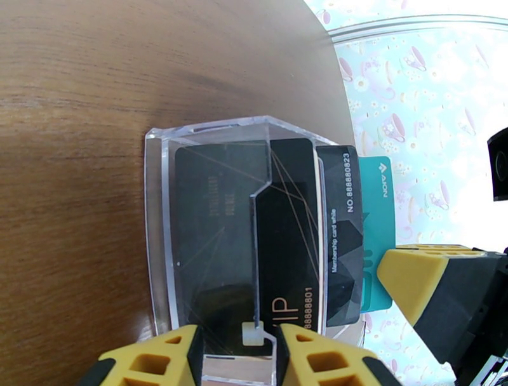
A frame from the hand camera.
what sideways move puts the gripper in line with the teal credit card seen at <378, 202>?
right 0.074 m

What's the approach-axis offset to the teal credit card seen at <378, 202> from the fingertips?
roughly 0.060 m

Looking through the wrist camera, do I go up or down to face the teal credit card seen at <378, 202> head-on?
up

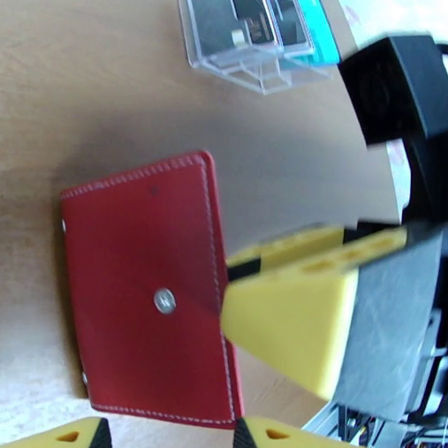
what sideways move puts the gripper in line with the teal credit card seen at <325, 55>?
right 0.122 m

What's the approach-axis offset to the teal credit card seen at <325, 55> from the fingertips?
roughly 0.242 m

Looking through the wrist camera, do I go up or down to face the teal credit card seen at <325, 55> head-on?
up

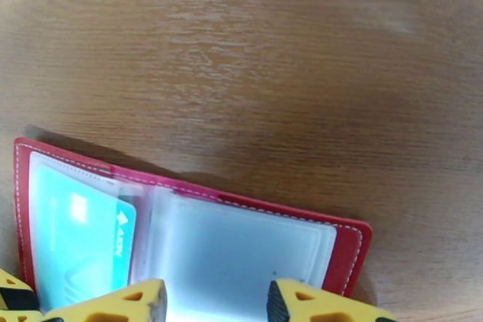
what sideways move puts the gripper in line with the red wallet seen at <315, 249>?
right 0.030 m

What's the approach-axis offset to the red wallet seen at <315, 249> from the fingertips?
roughly 0.019 m

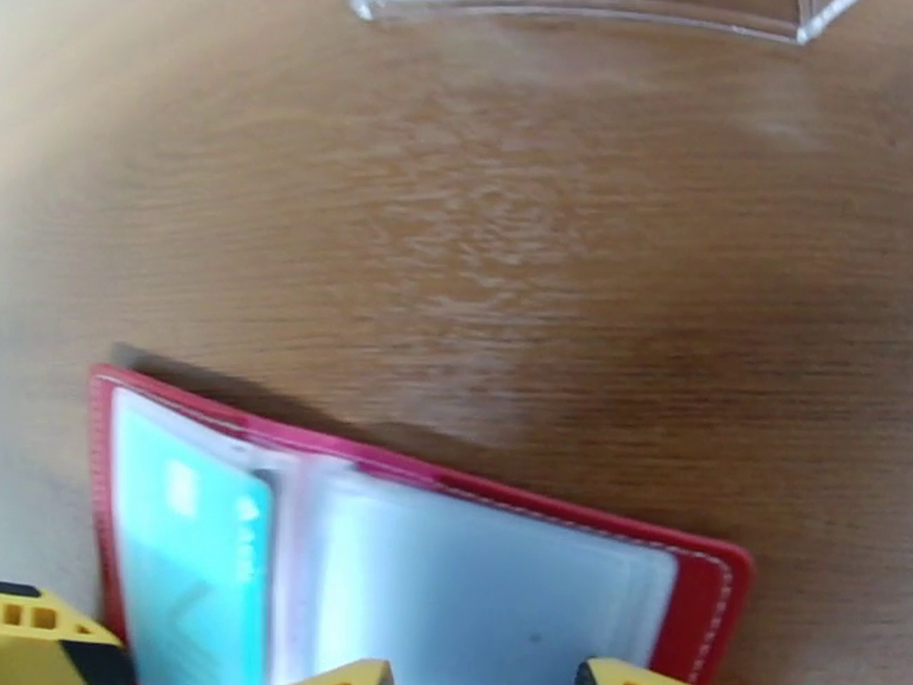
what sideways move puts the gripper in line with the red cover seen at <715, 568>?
right 0.035 m

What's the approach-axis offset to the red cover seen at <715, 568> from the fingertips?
roughly 0.012 m

